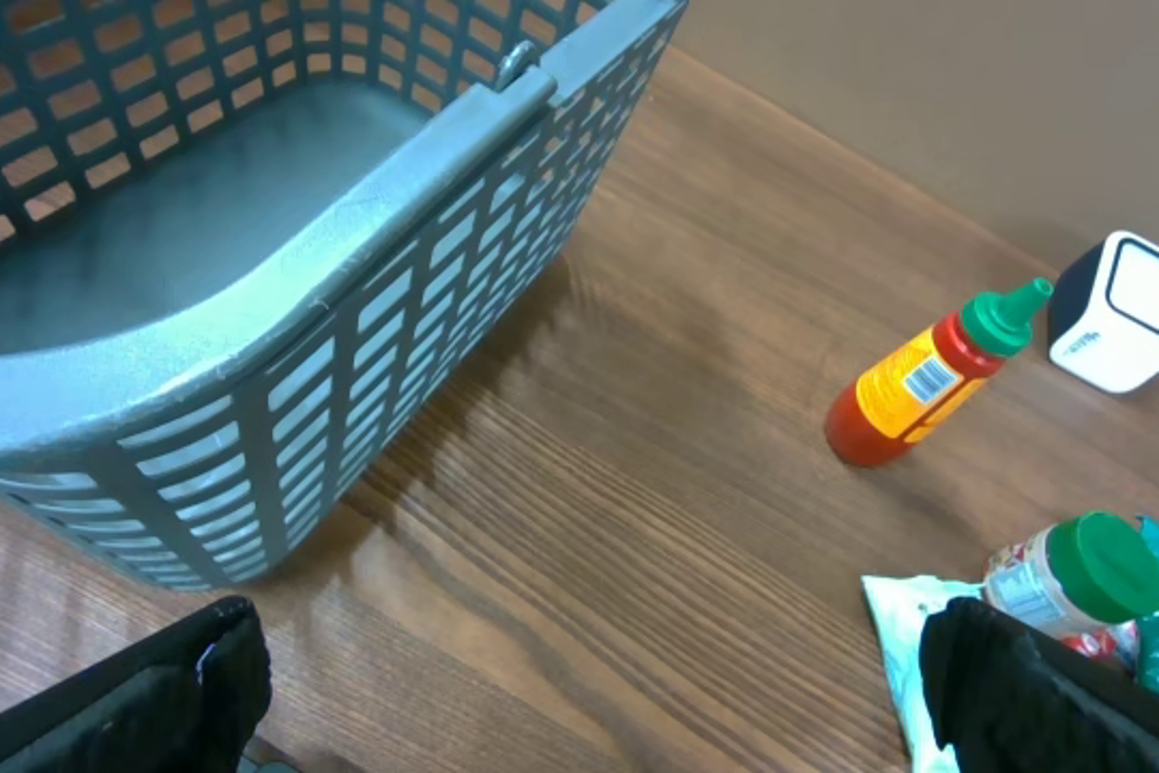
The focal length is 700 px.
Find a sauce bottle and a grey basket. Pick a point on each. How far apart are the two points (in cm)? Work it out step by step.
Sauce bottle: pixel (915, 387), depth ≈ 44.6 cm
Grey basket: pixel (252, 192), depth ≈ 45.9 cm
Gap across the image ≈ 45.2 cm
Depth gap = 45.9 - 44.6 = 1.3 cm
Total distance = √(gap across the image² + depth gap²) = √(45.2² + 1.3²) = 45.2 cm
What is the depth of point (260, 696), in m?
0.096
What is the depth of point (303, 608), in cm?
36.3
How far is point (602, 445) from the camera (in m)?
0.467
